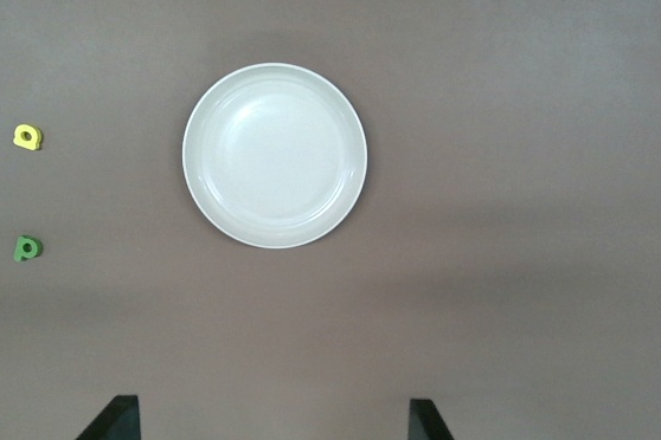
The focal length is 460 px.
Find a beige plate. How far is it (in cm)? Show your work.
Position in the image: (275, 155)
Edges: (208, 89), (340, 222)
Apparent size = √((340 - 208)² + (222 - 89)²) = 187 px
Physical size ≈ 19.9 cm
Depth = focal length × physical size / apparent size = 460 × 19.9 / 187 = 49.0 cm
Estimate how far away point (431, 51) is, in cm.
48.9
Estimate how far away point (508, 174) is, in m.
0.525
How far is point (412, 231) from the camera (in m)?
0.541
